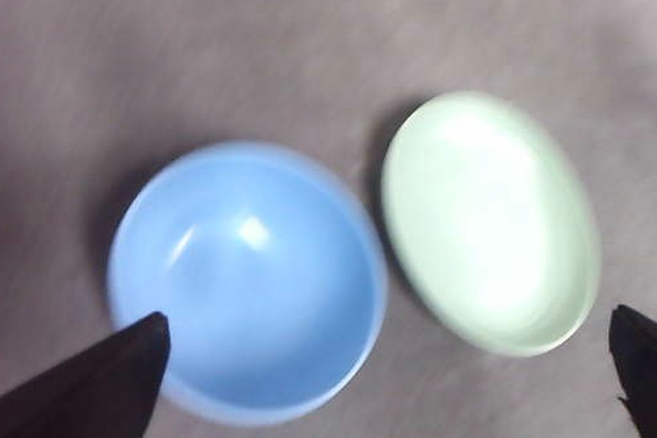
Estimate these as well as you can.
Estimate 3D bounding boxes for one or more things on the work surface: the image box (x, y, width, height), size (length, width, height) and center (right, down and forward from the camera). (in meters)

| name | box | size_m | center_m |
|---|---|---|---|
| light green bowl | [381, 92, 219, 264] | [0.199, 0.192, 0.025] | [0.124, 0.001, 0.448] |

